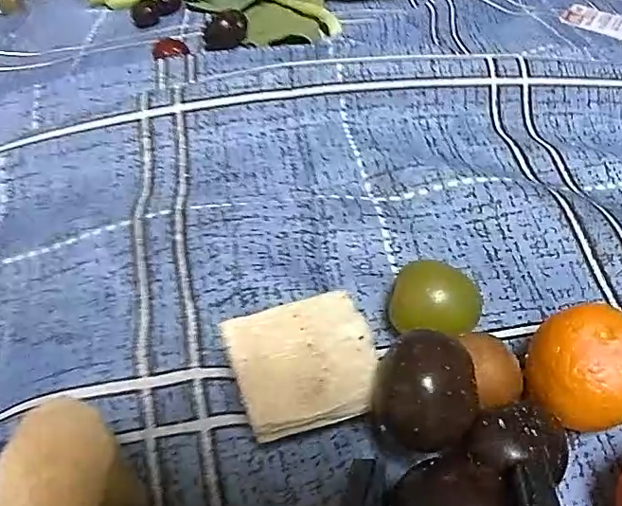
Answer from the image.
<question>More than 7.4 centimetres between the camera and the green grape? Don't guess: give "missing" if it isn't shown.</question>
<answer>yes</answer>
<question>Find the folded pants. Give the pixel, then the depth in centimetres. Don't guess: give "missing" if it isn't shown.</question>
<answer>missing</answer>
<question>Estimate the distance between the camera and the spot at pixel 119,269. Give it in centimetres. A rough figure will do.</question>
<answer>20 centimetres or so.</answer>
